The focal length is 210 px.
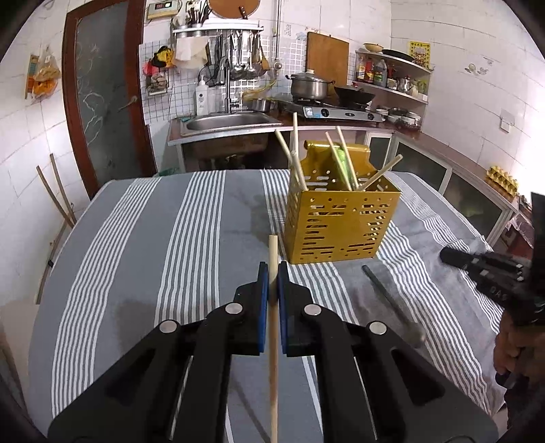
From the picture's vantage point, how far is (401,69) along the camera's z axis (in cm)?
131.9

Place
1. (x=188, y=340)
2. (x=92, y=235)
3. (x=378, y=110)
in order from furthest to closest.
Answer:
(x=378, y=110), (x=92, y=235), (x=188, y=340)

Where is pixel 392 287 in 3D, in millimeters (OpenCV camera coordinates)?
(188, 109, 278)

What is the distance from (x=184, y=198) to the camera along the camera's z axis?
429 mm

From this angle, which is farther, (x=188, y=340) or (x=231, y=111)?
(x=231, y=111)

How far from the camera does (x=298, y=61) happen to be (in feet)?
4.222

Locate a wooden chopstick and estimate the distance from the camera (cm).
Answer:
(273, 323), 10.3 cm

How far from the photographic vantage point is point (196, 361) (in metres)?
0.047

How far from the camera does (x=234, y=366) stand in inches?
7.43

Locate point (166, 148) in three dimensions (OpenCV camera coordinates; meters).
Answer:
(-0.756, -0.493, 1.320)

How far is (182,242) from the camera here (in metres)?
0.330

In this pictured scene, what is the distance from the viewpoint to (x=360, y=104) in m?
1.261

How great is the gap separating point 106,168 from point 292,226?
63.24 inches

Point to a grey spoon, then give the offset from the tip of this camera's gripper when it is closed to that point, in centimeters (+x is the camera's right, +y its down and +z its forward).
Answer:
[391, 303], offset (17.7, 9.2, 12.6)

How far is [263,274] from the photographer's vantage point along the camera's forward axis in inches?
4.24

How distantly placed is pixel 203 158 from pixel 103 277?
34.43 inches

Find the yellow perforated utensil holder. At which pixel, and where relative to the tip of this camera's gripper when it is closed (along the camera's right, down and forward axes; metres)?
(337, 224), offset (0.088, -0.025, 0.146)

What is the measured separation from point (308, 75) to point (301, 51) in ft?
1.455

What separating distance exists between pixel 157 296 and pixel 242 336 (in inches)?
9.63

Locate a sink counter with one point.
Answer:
[224, 123]

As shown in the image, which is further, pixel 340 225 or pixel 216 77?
pixel 216 77
